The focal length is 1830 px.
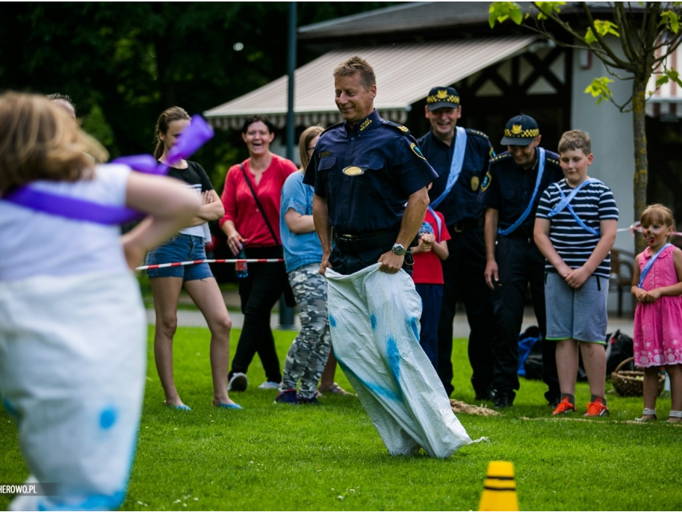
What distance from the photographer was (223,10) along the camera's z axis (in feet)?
142

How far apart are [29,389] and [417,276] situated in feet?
32.0

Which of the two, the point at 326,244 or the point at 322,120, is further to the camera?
the point at 322,120

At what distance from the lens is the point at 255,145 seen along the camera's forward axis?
56.1 ft

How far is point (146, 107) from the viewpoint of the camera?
4890cm

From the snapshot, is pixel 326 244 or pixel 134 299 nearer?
pixel 134 299

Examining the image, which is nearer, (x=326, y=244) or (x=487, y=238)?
(x=326, y=244)

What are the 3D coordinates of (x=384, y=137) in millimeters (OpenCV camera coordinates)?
(266, -726, 11228)

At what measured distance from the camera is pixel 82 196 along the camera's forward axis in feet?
21.0

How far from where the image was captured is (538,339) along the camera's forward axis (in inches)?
822

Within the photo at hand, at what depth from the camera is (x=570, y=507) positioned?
9.16 m

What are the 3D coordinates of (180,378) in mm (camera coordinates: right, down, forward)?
(-1710, 1304, 19440)

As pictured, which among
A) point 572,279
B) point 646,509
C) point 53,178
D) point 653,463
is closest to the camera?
point 53,178

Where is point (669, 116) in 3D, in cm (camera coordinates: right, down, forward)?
(625, -264, 3470)

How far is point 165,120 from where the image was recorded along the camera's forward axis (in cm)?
1473

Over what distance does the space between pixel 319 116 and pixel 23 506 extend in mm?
28804

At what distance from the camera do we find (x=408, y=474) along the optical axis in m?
10.4

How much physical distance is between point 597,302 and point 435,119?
2.39 meters

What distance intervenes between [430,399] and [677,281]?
15.5 ft

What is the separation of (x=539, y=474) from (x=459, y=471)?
18.7 inches

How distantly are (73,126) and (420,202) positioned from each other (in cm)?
470

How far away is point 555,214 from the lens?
610 inches

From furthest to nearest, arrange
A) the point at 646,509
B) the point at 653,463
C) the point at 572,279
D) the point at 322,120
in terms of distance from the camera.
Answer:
the point at 322,120
the point at 572,279
the point at 653,463
the point at 646,509
